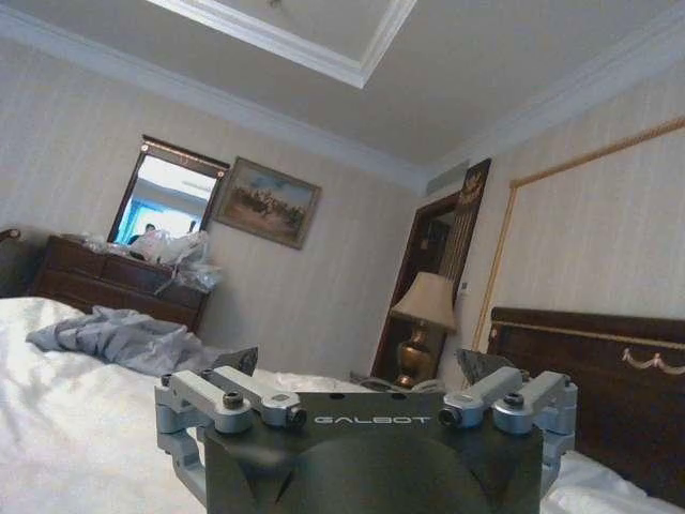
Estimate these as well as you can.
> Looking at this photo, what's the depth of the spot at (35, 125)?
324.6cm
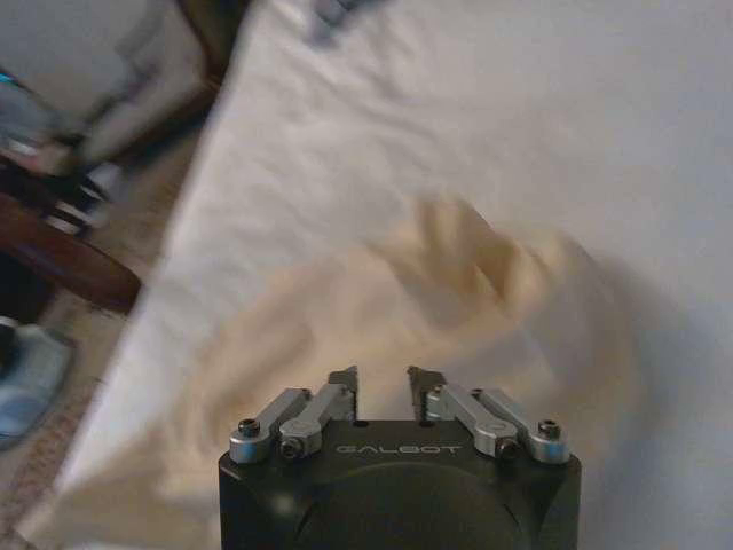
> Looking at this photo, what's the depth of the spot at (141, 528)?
38.0cm
